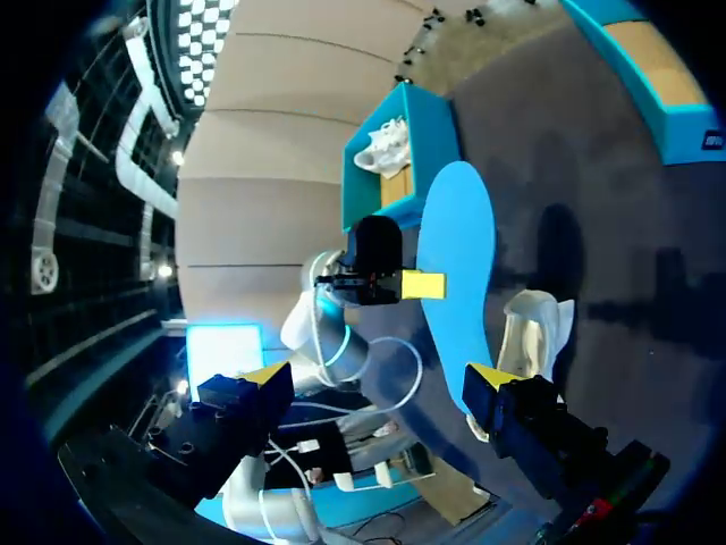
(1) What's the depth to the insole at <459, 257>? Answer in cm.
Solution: 19.0 centimetres
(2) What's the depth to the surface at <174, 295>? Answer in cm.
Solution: 379.9 centimetres
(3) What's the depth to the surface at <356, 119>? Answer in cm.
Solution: 194.3 centimetres
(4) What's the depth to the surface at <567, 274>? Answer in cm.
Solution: 28.0 centimetres
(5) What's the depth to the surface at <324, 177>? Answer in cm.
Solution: 172.7 centimetres
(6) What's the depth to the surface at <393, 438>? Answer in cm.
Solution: 127.8 centimetres
